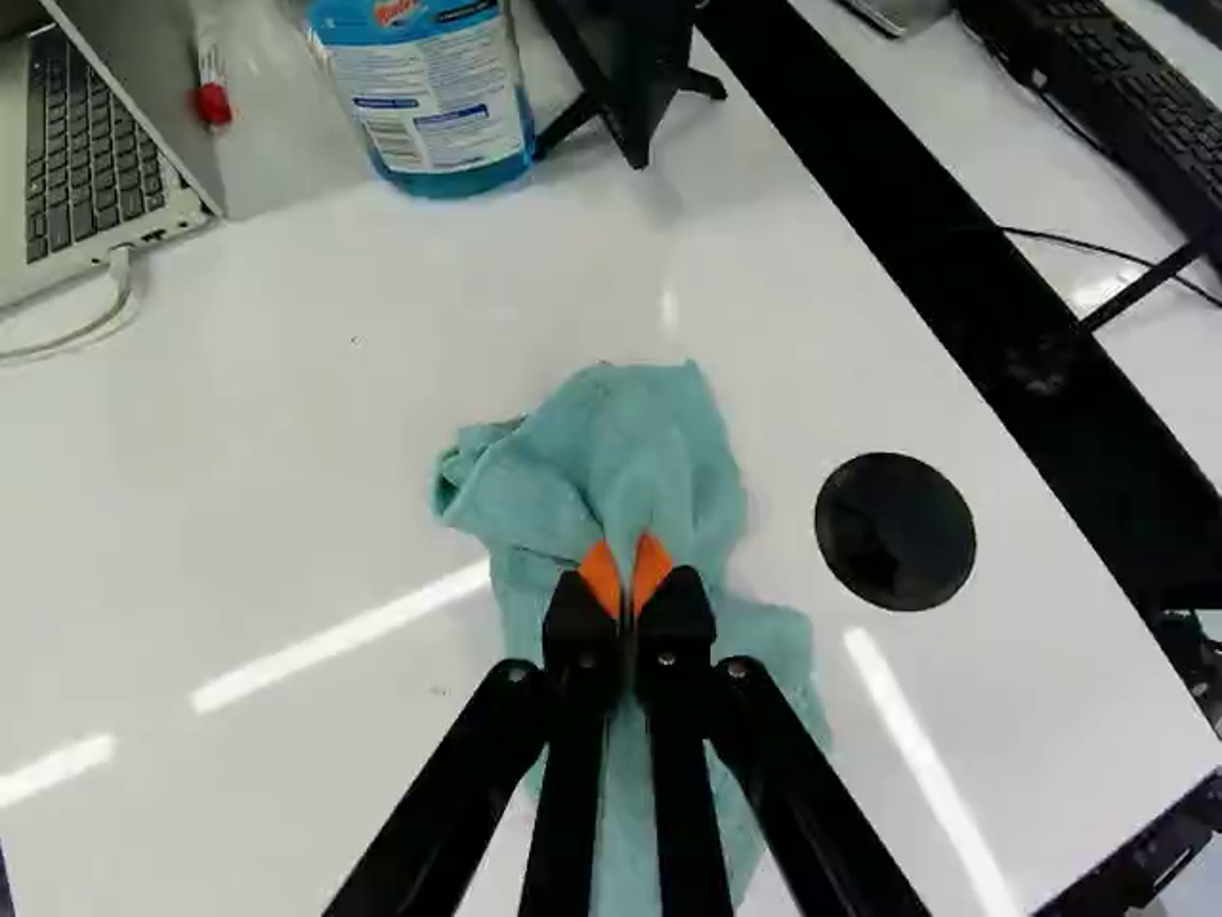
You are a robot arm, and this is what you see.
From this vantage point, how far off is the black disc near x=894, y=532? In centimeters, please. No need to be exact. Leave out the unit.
25
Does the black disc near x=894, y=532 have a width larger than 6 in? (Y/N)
N
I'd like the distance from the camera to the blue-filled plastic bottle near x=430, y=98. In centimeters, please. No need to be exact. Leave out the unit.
26
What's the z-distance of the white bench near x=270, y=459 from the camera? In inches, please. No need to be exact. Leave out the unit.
10
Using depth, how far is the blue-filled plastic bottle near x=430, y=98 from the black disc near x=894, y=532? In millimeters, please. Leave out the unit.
357
